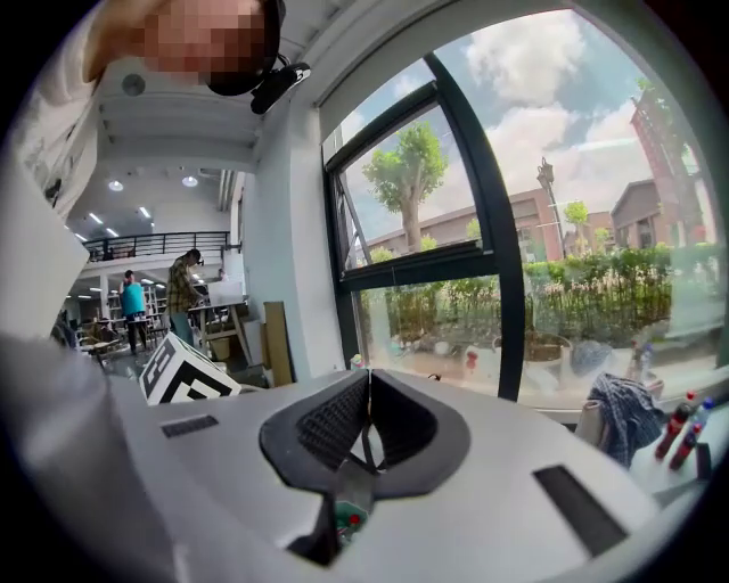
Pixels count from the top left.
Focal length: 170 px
Q1. Report the depth value at the surface at (269, 359). I need it in millimeters.
A1. Approximately 1580 mm

Q2. what is distance of the surface at (286, 303) to the camera
I need it in millimeters.
A2. Approximately 1061 mm

Q3. How much distance separates the camera from the surface at (293, 364)? I need it in millimeters.
A3. Approximately 1144 mm

